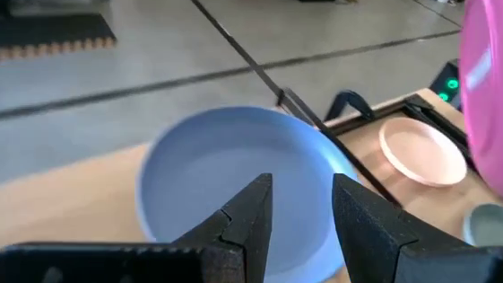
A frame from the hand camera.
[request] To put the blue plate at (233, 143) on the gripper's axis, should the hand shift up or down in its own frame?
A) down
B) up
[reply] A
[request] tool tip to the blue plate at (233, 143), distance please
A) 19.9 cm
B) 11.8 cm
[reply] A
